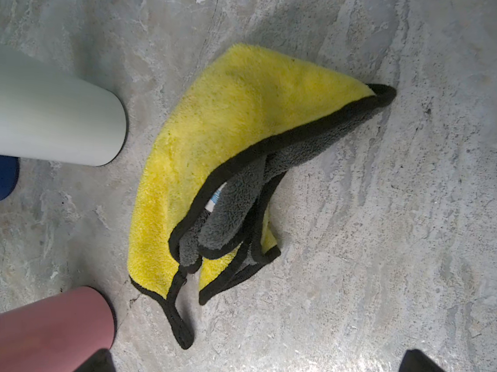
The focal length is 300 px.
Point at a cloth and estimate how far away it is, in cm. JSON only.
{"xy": [264, 109], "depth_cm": 16.1}
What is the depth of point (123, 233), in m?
0.268
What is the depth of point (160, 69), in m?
0.254
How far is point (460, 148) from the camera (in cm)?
18.9
